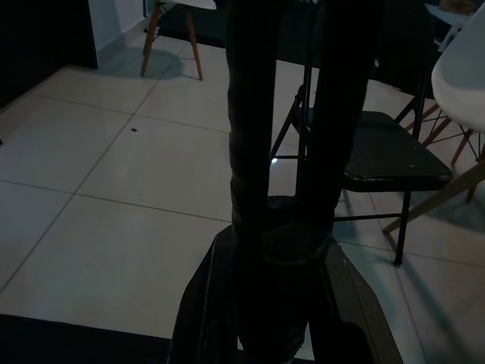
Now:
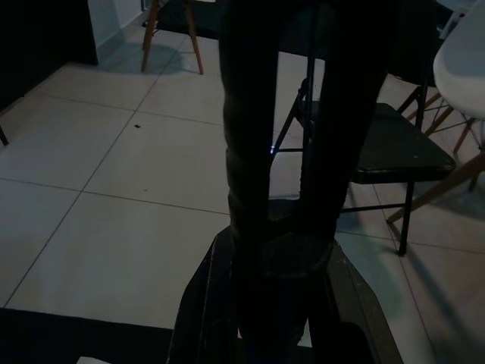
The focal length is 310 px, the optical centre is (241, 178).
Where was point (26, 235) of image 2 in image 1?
[15, 237]
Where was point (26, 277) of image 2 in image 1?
[12, 281]
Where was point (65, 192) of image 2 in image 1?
[58, 194]
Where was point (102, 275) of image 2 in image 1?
[91, 280]
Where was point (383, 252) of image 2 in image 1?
[379, 262]
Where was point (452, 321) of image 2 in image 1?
[449, 334]
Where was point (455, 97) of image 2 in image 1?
[452, 107]
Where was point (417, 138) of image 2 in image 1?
[414, 148]
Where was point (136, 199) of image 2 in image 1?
[129, 202]
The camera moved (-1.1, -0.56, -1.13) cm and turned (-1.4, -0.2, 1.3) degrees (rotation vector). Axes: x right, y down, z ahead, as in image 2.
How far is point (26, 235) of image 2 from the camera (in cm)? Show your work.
Match in image 1: (15, 237)
Lens distortion: small
Without the rotation = (15, 237) rotated by (1.4, 0.2, -1.3) degrees = (19, 234)
Shift in x = 19 - 26 = -7 px, too small to triangulate
Depth: about 88.8 cm
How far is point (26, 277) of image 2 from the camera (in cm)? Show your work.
Match in image 1: (12, 281)
Lens distortion: small
Without the rotation = (12, 281) rotated by (1.4, 0.2, -1.3) degrees = (18, 277)
Shift in x = 18 - 26 = -8 px, too small to triangulate
Depth: about 80.9 cm
